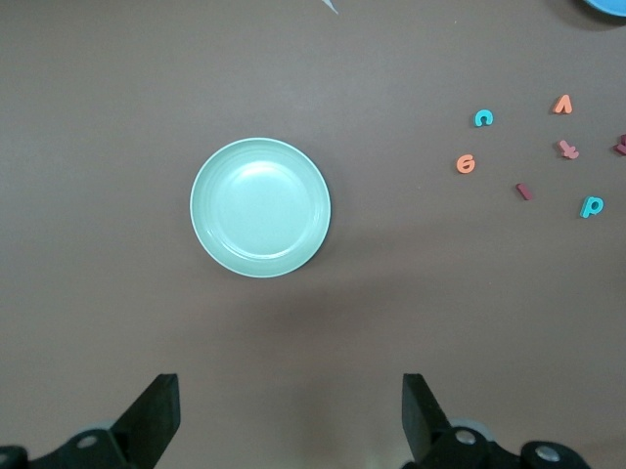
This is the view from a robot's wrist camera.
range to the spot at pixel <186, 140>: 54 centimeters
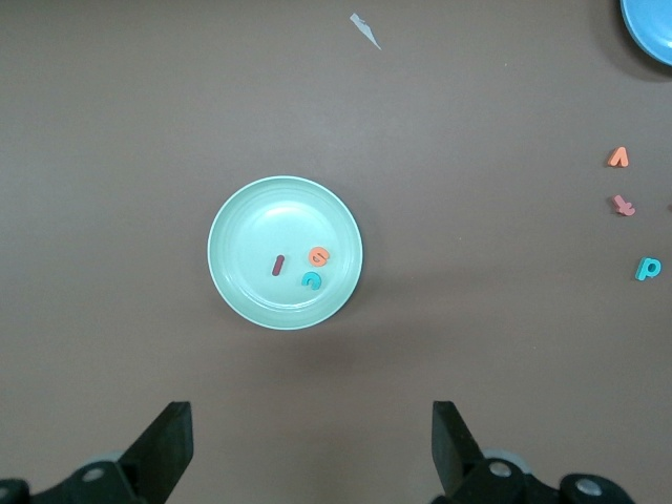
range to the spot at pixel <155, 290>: 55 centimeters
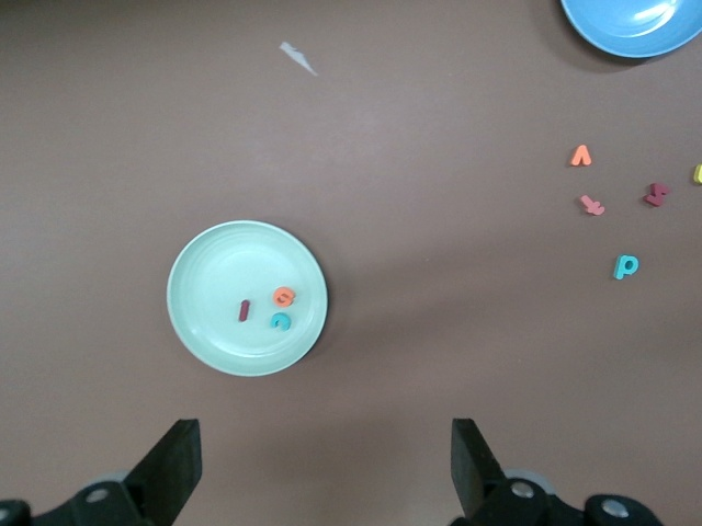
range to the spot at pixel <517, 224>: 53 centimeters
